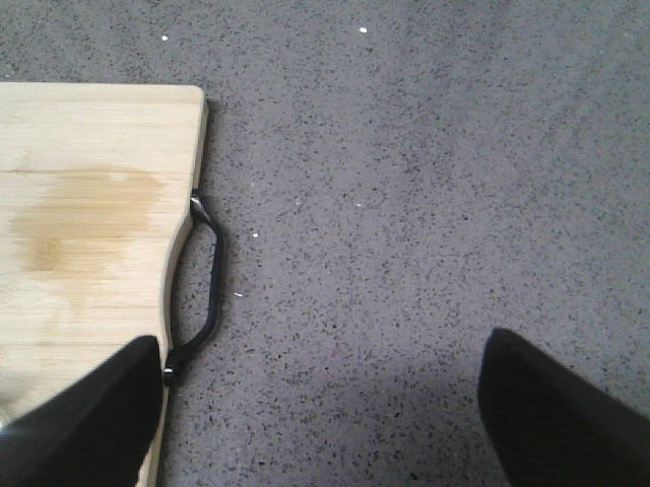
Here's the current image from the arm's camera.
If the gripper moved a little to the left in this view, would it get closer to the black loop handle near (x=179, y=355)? Yes.
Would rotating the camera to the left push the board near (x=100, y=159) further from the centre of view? No.
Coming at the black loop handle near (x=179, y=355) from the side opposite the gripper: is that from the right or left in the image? Left.
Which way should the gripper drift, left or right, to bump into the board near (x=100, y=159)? Left.
